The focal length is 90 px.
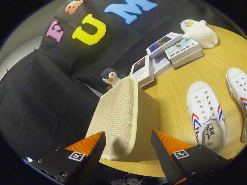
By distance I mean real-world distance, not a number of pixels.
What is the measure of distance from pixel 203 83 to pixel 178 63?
207mm

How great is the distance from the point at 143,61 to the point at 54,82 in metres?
0.97

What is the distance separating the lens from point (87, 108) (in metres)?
1.04

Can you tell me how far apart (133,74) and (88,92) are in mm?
765

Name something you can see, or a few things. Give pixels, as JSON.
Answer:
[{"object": "storage box", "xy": [124, 117]}]

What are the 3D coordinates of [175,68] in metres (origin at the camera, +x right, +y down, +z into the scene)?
(0.248, -0.134, 0.396)

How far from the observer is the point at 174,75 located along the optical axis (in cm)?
37.9

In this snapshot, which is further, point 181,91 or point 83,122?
point 83,122

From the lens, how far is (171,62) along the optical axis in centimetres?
37.4

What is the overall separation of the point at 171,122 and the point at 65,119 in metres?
0.96

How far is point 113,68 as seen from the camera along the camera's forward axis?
0.94 m

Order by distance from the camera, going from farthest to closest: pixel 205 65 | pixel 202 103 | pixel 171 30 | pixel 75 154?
pixel 171 30 → pixel 205 65 → pixel 202 103 → pixel 75 154

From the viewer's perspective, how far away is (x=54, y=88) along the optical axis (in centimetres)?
84.7

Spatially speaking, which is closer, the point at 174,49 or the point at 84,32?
the point at 174,49

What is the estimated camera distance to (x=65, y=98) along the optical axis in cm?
91.0

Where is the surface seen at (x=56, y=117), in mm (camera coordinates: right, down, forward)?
(-681, 279, 744)

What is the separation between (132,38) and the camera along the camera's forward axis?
674 mm

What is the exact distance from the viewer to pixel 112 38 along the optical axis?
2.276ft
